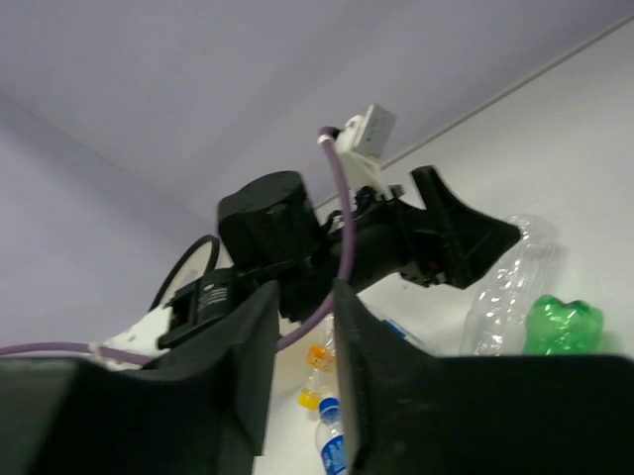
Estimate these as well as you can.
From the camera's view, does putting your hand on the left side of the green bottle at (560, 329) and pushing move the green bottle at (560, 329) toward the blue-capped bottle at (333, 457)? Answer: no
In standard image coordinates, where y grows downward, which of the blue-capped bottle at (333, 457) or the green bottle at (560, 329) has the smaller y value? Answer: the green bottle
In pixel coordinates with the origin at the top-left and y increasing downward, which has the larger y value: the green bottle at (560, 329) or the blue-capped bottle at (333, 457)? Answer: the blue-capped bottle
